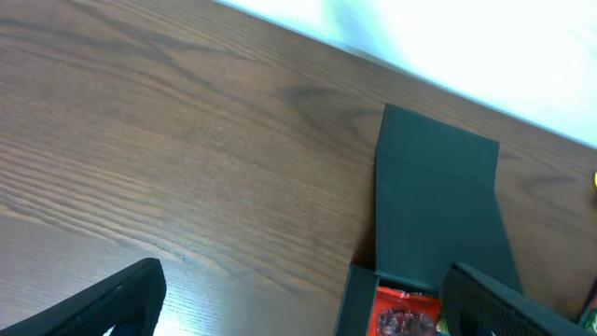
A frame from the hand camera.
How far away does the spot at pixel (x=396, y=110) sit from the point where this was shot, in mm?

461 millimeters

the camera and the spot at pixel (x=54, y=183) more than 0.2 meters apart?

Yes

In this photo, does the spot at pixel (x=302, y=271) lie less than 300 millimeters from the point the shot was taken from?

No

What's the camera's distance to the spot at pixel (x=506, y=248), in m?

0.41 meters

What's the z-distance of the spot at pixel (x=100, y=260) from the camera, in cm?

35 centimeters

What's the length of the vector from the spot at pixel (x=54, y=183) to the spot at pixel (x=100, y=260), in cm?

11 centimeters

